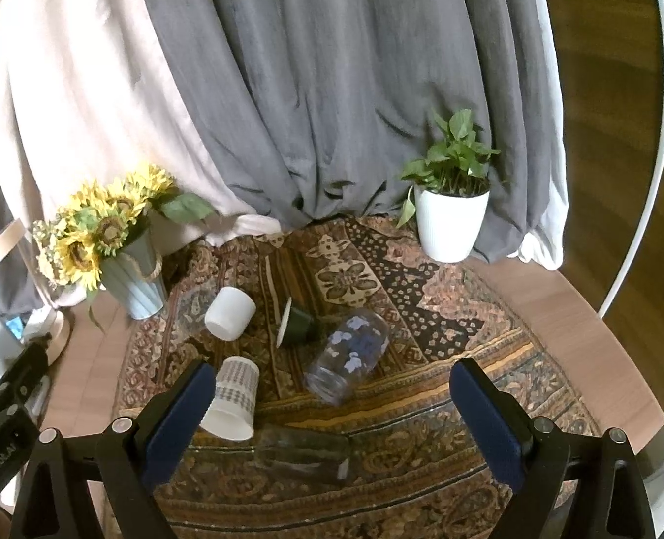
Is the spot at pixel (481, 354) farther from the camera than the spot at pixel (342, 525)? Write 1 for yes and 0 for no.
1

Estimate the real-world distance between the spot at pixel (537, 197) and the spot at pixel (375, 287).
Around 13.8 in.

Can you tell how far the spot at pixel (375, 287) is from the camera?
Around 20.6 in.

